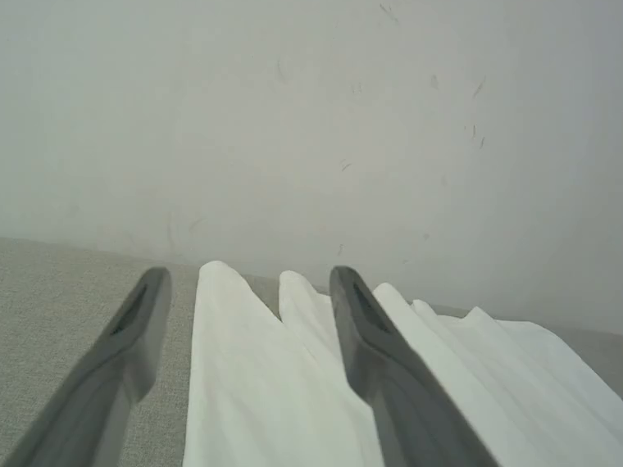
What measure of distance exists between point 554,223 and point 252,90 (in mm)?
499

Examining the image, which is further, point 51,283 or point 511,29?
point 511,29

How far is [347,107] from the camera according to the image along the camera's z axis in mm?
543

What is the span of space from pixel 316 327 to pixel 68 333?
21.6cm

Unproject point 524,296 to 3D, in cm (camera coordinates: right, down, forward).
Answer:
(35.4, 10.6, 70.4)

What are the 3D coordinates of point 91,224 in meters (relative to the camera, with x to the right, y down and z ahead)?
(-0.323, -0.015, 0.558)

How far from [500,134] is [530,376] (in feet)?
1.095

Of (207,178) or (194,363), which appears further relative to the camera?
(207,178)

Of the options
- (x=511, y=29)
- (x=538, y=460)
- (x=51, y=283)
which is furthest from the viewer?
(x=511, y=29)

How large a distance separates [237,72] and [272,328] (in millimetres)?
328

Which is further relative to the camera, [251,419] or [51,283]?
[51,283]

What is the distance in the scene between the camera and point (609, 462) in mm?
318

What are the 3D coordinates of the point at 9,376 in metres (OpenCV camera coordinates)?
(-0.204, 0.097, 0.244)

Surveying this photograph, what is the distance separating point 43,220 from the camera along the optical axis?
0.547 m

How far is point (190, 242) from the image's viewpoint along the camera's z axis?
0.590m

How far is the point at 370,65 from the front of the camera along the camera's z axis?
52.6 centimetres

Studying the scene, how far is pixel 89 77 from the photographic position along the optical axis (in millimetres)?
484

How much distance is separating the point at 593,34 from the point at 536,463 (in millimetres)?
529

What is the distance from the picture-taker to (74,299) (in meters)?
0.340

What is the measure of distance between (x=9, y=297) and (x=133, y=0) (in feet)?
1.196

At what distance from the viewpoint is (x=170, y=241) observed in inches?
23.02

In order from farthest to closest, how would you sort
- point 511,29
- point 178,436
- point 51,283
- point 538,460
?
point 511,29, point 51,283, point 538,460, point 178,436

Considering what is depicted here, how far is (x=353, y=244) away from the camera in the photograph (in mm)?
626
